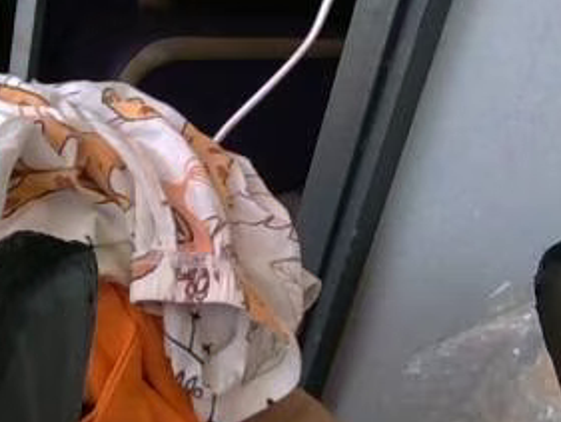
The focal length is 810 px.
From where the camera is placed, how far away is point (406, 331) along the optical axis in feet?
3.080

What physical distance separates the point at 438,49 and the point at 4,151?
0.597 meters

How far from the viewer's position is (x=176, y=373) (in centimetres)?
39.3

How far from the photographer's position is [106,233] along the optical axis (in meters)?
0.386

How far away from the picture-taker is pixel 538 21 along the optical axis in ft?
2.604

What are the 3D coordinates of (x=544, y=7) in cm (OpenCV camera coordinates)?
(25.4, -19.6, 78.8)

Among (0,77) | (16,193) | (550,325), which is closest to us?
(550,325)

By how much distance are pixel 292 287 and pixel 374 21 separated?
47.0 cm

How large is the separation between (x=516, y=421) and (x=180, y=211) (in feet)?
0.635

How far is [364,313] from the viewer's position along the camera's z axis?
96.5 centimetres

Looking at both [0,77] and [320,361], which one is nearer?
[0,77]

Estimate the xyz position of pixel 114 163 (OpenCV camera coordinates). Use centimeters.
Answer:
(-8.3, -2.4, 40.9)

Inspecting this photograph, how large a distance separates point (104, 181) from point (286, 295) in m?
0.110

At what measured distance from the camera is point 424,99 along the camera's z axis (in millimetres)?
875

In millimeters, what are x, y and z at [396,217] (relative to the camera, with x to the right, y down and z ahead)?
(131, 7, 920)

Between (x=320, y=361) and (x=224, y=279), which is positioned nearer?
(x=224, y=279)

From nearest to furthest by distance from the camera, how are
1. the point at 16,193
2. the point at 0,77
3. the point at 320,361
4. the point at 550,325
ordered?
1. the point at 550,325
2. the point at 16,193
3. the point at 0,77
4. the point at 320,361

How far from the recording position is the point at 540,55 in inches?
31.45

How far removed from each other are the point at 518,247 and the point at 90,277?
0.793m

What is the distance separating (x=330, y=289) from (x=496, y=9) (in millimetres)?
353

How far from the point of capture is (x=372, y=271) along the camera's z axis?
0.951 meters

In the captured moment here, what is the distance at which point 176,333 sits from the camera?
393mm
